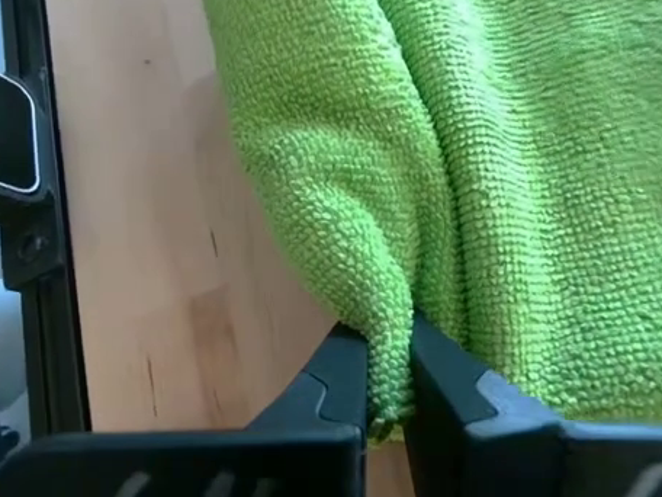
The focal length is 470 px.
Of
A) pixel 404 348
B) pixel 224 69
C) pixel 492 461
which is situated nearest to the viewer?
pixel 492 461

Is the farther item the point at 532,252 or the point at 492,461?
the point at 532,252

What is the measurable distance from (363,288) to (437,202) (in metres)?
0.03

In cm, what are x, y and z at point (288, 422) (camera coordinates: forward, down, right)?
(5.9, 2.2, -0.5)

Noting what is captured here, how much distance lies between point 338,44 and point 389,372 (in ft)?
0.22

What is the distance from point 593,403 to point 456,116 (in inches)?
2.66

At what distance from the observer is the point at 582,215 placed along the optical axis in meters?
0.11

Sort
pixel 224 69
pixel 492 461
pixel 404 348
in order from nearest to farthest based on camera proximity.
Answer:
1. pixel 492 461
2. pixel 404 348
3. pixel 224 69

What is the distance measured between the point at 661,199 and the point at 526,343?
0.159ft

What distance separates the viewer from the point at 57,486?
0.116 ft

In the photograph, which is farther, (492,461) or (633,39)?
(633,39)

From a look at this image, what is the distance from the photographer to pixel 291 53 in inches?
4.03

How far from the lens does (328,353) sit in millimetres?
81

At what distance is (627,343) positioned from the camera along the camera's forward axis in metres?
0.10

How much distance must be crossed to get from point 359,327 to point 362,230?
0.062 feet

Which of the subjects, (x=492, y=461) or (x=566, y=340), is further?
(x=566, y=340)

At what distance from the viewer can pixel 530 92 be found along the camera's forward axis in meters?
0.12

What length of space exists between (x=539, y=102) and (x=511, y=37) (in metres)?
0.02

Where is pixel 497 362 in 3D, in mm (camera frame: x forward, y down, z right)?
(96, 23, 34)

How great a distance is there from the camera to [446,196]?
0.10m

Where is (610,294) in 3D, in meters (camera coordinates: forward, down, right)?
(0.101, 0.010, 0.061)

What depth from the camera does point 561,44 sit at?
0.392 feet

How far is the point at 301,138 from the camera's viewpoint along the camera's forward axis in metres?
0.10
